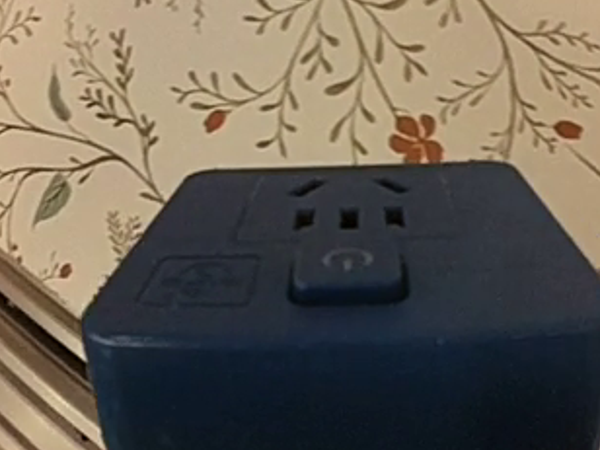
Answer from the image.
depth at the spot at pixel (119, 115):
26.5 cm
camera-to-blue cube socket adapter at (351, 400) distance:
6.6 cm
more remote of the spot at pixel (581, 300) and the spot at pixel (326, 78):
the spot at pixel (326, 78)
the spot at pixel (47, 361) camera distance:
29.7 cm
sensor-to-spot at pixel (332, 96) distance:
22.0 cm
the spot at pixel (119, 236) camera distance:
26.9 cm
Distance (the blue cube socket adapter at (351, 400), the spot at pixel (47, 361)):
26.7 cm
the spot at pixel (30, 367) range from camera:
30.3 cm
